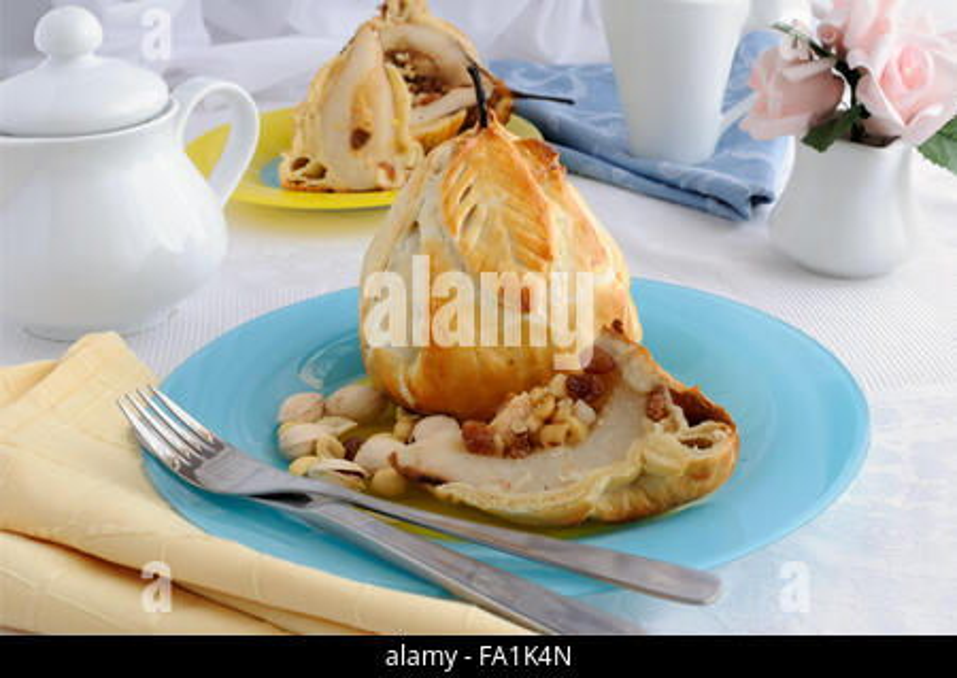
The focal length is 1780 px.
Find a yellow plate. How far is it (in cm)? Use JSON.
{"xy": [269, 164], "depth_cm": 87.9}
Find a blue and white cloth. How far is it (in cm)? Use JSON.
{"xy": [651, 177], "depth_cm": 84.6}
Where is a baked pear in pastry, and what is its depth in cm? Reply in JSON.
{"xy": [577, 447], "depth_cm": 55.4}
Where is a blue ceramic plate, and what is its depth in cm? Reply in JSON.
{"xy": [681, 339], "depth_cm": 64.5}
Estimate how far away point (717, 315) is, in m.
0.654
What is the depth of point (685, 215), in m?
0.816
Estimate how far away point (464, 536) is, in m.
0.515
